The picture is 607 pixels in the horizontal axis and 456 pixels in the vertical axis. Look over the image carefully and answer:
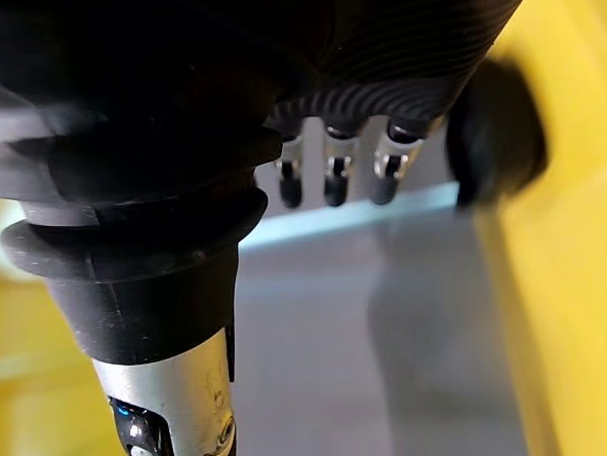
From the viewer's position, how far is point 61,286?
0.06 metres

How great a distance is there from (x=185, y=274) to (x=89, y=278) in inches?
0.70

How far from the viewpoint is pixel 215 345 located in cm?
8.4

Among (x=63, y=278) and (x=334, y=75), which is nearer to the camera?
(x=63, y=278)

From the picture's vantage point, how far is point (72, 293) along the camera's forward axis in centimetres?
6.4

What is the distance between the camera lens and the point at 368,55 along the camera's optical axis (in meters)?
0.08

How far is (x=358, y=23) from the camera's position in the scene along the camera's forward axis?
6.6 centimetres

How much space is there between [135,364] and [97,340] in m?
0.01

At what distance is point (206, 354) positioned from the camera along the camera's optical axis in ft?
0.27

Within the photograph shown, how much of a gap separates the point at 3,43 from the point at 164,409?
0.285ft

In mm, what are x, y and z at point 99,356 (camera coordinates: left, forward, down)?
(51, 74, 32)

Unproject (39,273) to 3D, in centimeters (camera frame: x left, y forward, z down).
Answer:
(5.1, 5.8, 0.9)

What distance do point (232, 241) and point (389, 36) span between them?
0.190ft

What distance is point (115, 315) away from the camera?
0.07m

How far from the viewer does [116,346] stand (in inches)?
2.82

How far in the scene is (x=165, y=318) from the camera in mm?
70

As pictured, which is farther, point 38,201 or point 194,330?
point 194,330

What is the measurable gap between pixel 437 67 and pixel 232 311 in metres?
0.09

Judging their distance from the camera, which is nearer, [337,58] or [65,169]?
[65,169]

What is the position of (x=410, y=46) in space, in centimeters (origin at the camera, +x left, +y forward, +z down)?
(-2.5, 7.6, -4.3)
